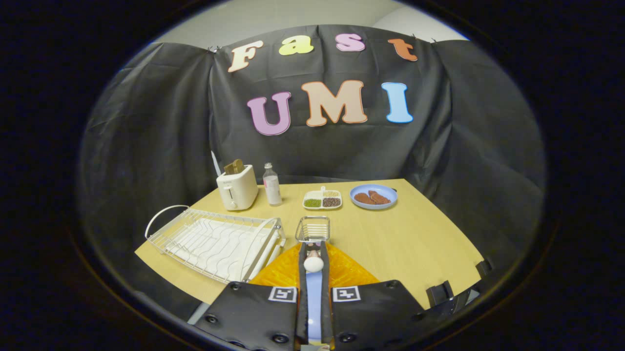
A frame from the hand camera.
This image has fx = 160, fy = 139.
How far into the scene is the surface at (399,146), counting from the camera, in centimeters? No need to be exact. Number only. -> 82
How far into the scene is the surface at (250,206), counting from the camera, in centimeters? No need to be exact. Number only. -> 66
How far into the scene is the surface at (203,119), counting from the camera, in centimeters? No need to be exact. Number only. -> 86
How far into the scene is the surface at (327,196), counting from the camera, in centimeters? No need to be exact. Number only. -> 67
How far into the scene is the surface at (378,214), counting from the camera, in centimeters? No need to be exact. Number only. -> 52
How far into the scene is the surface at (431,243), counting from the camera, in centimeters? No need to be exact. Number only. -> 33
